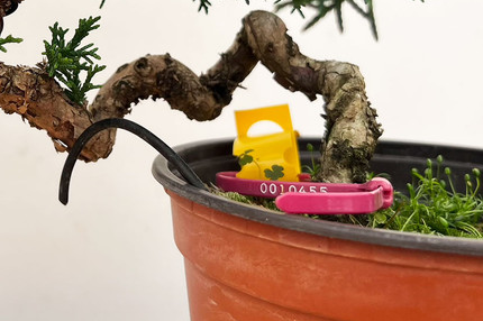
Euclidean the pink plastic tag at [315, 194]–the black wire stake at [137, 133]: 6.3 cm
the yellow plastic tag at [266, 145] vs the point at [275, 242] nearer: the point at [275, 242]
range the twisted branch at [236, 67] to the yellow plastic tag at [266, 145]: 3.4 cm
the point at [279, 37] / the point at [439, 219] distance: 8.2 cm
